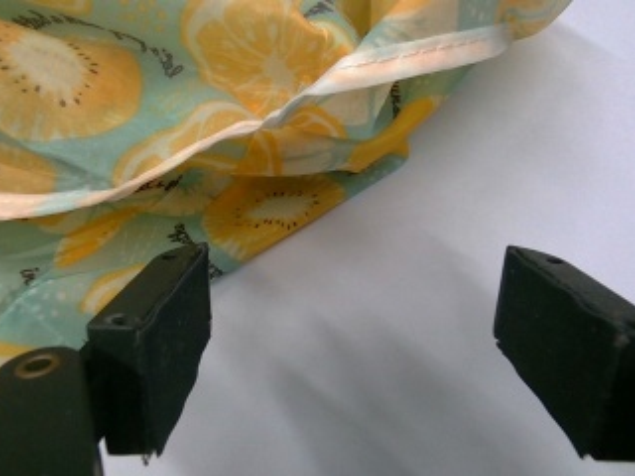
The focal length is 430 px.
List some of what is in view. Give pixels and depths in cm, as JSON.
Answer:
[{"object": "fruit-print cloth bag", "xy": [88, 129], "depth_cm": 9.9}]

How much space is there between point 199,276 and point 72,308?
45 mm

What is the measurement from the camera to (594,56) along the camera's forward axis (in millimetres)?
190

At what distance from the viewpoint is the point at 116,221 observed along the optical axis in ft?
0.418

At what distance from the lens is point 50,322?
0.107 meters

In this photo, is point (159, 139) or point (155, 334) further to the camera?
point (159, 139)

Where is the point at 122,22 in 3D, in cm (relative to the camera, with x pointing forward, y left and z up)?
(10.5, 4.8, 5.3)

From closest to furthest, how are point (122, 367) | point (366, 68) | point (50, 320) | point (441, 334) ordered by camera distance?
point (122, 367) → point (366, 68) → point (50, 320) → point (441, 334)

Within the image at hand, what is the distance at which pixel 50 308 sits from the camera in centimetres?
10.8

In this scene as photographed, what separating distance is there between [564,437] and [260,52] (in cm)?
13.0

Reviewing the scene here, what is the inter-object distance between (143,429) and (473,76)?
0.175m

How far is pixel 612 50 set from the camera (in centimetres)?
19.2

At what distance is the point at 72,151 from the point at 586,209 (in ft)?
0.526

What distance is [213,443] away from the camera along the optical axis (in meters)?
0.113

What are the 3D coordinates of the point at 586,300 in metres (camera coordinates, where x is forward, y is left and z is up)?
(0.068, -0.042, -0.010)

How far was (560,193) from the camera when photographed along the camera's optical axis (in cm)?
15.5

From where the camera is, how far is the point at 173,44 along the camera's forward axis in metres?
0.110
